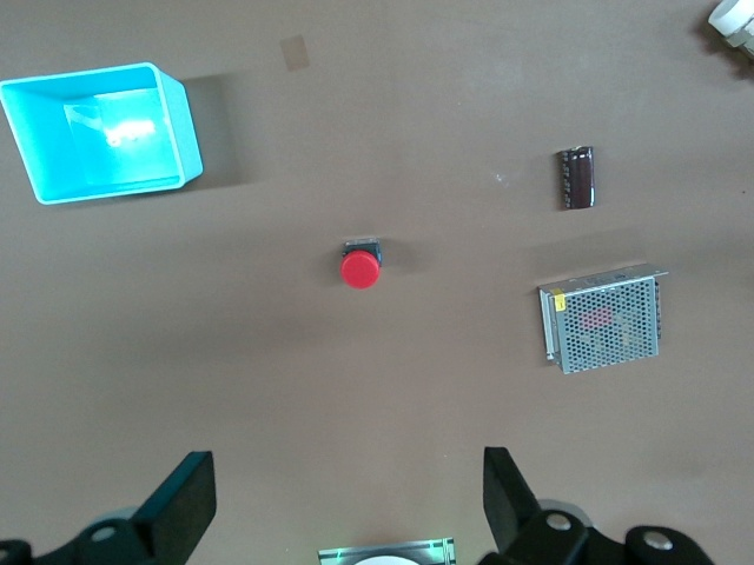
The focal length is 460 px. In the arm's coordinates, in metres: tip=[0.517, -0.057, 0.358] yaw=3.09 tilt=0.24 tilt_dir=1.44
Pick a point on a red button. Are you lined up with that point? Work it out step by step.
Red button: at (359, 265)
Where the gripper would land: (376, 245)
Error right in the image ≈ -0.015 m
Error up in the image ≈ -0.010 m
Image right, in the arm's axes = (cos(yaw), sin(yaw)) = (cos(3.09), sin(3.09)) = (-0.999, 0.052)
Image up, in the arm's axes = (-sin(yaw), cos(yaw)) = (-0.052, -0.999)
Move = error right × image right + error up × image up = -0.015 × (-0.999, 0.052) + (-0.010) × (-0.052, -0.999) = (0.016, 0.009) m
New position = tip + move = (0.517, -0.057) + (0.016, 0.009) = (0.533, -0.048) m
Distance to move = √(0.016² + 0.009²) = 0.018 m
Lined up (within 0.02 m)? 0.018 < 0.02, so yes
